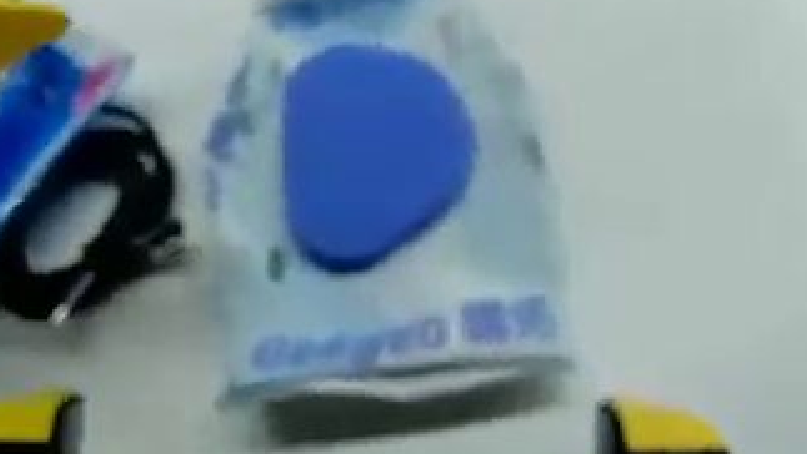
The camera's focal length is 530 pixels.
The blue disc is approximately 0.074 meters in width.
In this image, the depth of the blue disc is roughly 0.201 meters.
